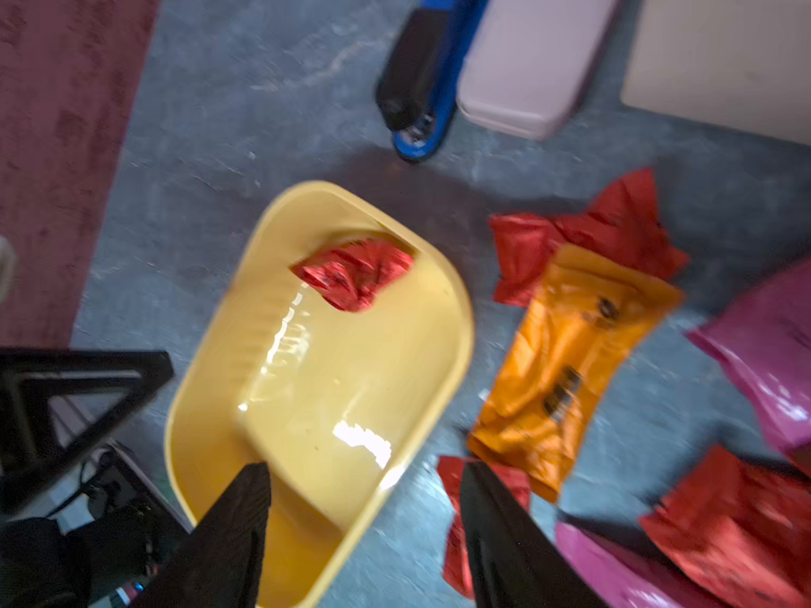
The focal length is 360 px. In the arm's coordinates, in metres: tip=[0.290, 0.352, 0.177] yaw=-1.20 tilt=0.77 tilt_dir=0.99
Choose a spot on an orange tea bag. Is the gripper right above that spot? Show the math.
Orange tea bag: pixel (570, 355)
Spot straight below the gripper: (484, 399)
Error right in the image ≈ 0.050 m
Error up in the image ≈ 0.029 m
Image right, in the arm's axes = (cos(yaw), sin(yaw)) = (cos(-1.20), sin(-1.20)) = (0.362, -0.932)
Image up, in the arm's axes = (-sin(yaw), cos(yaw)) = (0.932, 0.362)
Move = error right × image right + error up × image up = 0.050 × (0.362, -0.932) + 0.029 × (0.932, 0.362) = (0.045, -0.036) m
Target = tip + move = (0.290, 0.352) + (0.045, -0.036) = (0.335, 0.316) m
Distance to move = √(0.045² + (-0.036)²) = 0.058 m
Lined up (within 0.02 m)? 0.058 ≥ 0.02, so no
